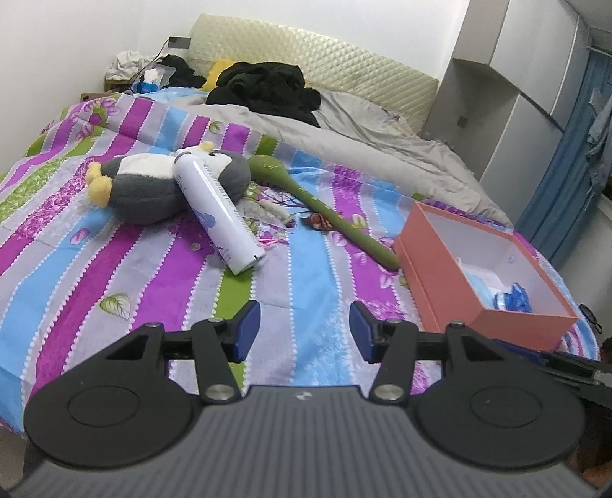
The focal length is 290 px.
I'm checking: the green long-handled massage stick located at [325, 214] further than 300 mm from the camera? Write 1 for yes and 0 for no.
1
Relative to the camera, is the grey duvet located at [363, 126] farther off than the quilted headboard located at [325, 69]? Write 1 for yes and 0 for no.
0
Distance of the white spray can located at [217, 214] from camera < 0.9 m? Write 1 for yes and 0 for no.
1
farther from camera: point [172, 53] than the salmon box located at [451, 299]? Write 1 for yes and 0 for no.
1
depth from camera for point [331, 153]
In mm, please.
Close to 822 mm.
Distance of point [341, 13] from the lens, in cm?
Around 163.5 cm.
